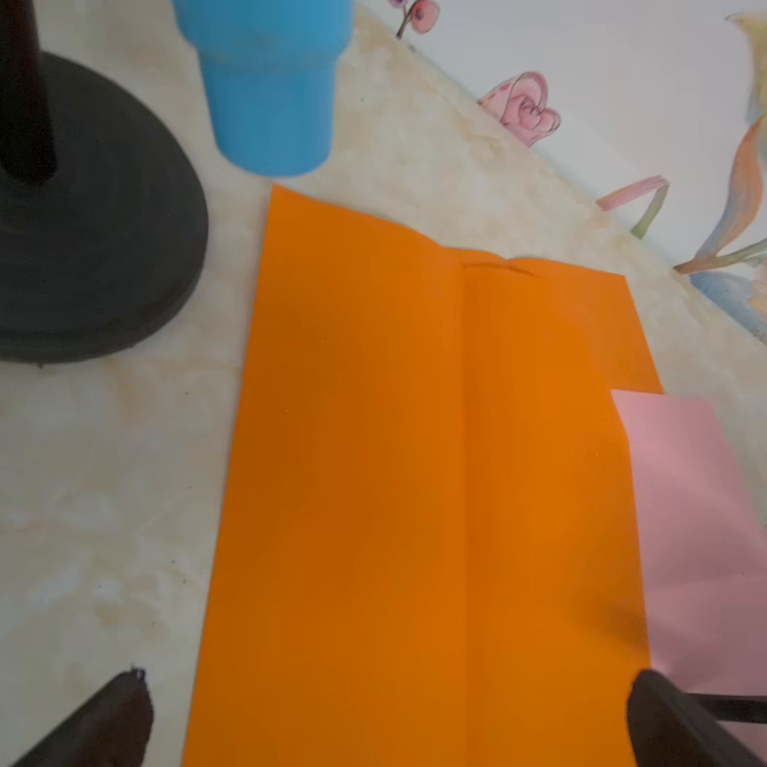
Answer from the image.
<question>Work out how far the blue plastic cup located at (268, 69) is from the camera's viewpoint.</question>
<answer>0.086 m.</answer>
